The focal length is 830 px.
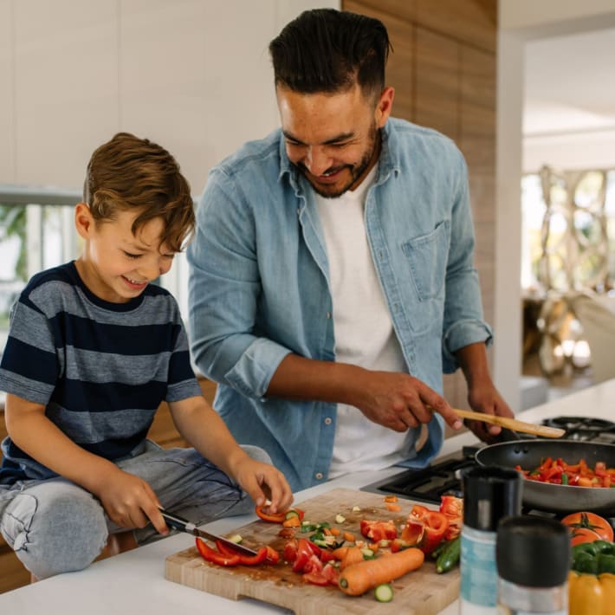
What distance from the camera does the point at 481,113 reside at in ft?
15.7

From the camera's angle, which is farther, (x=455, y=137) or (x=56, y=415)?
(x=455, y=137)

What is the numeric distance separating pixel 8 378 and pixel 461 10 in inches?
156

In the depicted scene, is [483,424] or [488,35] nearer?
[483,424]

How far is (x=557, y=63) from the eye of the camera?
287 inches

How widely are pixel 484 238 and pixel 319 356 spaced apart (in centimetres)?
341

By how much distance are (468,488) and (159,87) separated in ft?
8.82

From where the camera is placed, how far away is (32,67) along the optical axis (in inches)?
106

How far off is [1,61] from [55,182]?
1.43 ft

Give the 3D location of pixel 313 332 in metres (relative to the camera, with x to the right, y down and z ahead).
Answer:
(0.01, 0.05, 1.69)

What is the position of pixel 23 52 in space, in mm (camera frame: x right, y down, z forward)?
(-914, -822, 2664)

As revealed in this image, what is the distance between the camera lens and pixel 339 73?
1423 mm

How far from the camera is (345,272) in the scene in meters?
1.71

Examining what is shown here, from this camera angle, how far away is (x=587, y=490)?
116cm

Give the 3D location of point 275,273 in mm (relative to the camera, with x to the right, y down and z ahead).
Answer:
(-65, -69, 1665)

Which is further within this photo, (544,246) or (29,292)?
(544,246)

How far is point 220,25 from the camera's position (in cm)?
332

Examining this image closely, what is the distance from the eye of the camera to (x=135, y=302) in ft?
4.73

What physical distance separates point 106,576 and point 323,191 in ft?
2.91

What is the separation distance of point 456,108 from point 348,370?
3338 mm

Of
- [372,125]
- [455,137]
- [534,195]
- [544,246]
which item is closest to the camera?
[372,125]

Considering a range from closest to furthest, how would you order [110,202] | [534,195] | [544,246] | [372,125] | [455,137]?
1. [110,202]
2. [372,125]
3. [455,137]
4. [544,246]
5. [534,195]

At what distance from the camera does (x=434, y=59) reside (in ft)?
14.4
